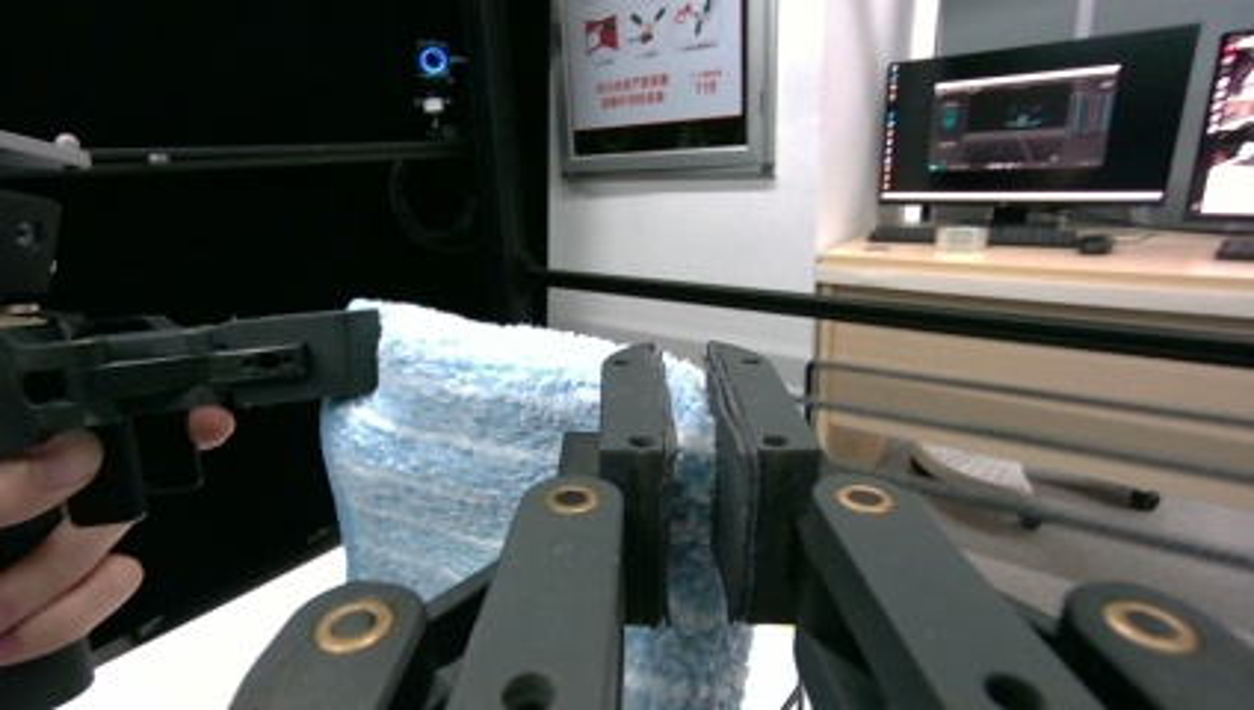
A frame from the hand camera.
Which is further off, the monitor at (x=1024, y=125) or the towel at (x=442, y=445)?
The monitor is further away.

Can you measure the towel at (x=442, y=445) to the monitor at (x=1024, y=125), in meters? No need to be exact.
It comes to 1.75 meters.

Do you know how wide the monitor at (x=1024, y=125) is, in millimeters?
Around 361 millimeters, I'd say.

